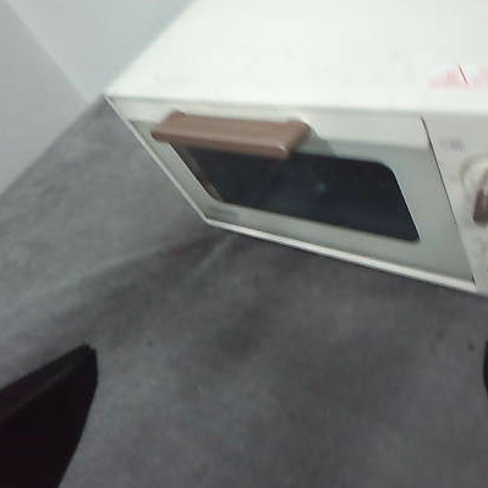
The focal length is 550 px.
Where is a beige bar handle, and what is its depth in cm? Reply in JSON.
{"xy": [248, 137], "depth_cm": 36.2}
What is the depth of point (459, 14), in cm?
32.4
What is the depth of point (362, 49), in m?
0.344
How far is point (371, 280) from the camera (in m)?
0.486
